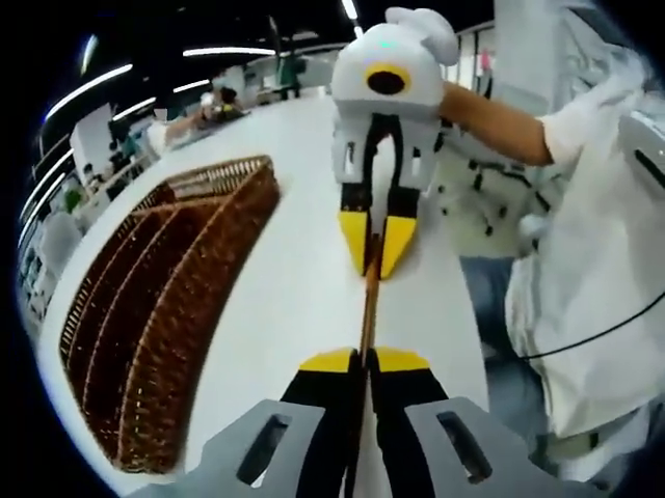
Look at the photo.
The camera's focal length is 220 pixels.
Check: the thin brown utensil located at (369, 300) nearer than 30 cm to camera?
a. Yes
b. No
a.
